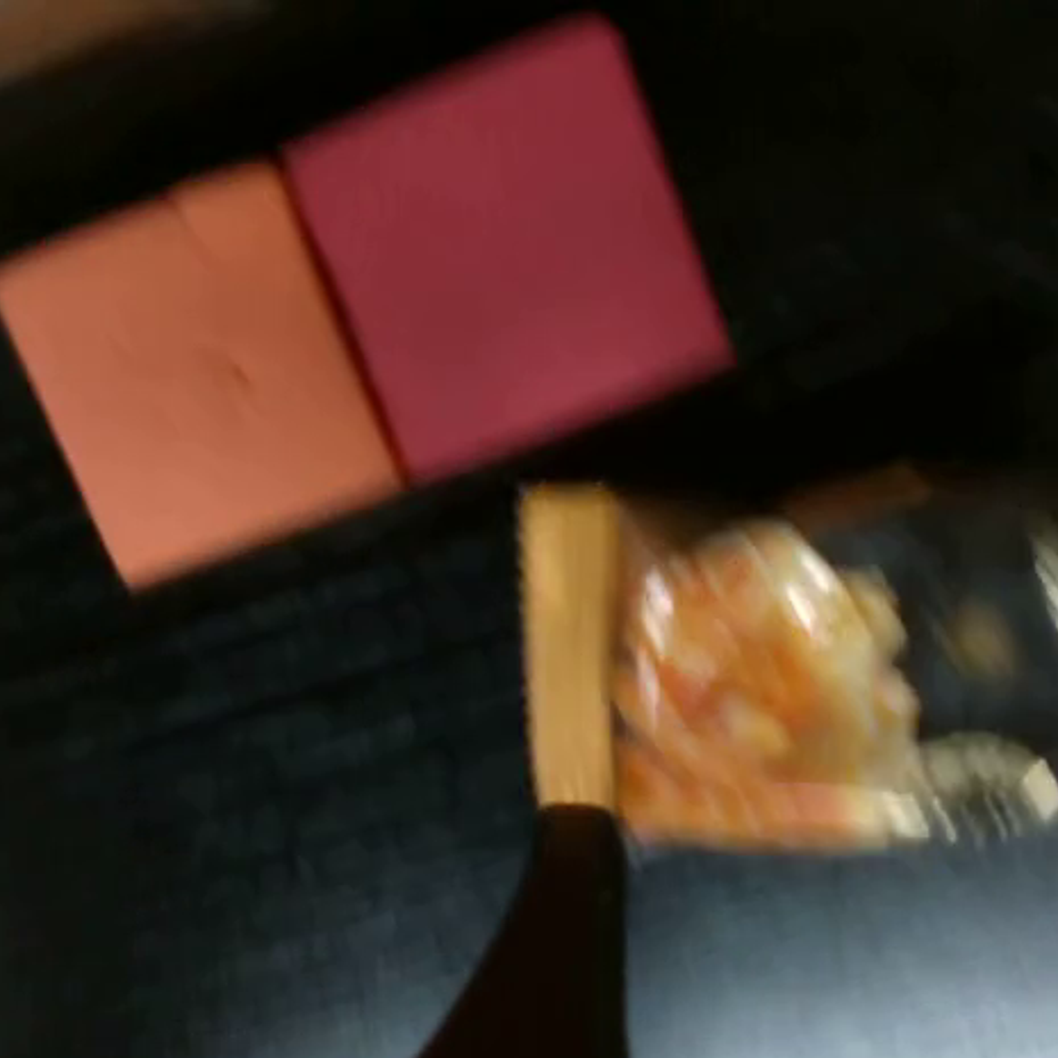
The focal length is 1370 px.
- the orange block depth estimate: 6.3 inches
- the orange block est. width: 1.4 inches
